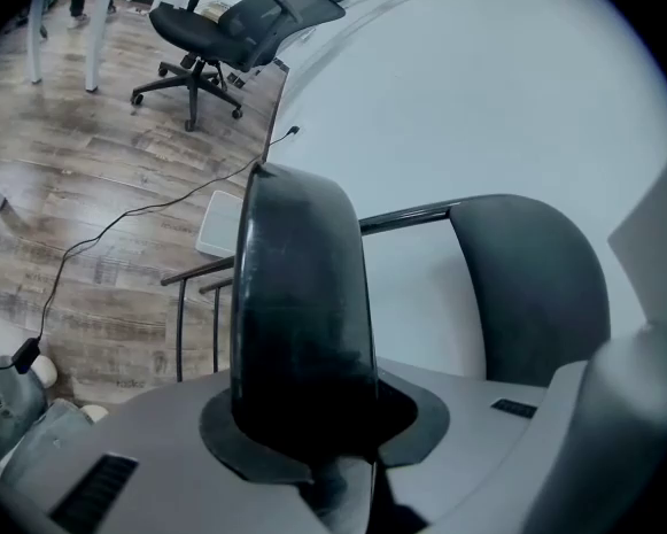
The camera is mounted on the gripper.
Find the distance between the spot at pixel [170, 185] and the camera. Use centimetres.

Its depth is about 53.1 cm.

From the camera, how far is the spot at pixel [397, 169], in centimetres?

The spot at pixel [397, 169] sits about 32.3 cm away.

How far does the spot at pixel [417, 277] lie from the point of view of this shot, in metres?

Somewhere near 0.291 m.

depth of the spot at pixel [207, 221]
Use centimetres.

The depth is 59.1 cm.

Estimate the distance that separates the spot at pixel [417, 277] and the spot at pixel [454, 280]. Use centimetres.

About 6.2 cm.

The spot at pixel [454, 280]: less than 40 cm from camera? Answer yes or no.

Yes

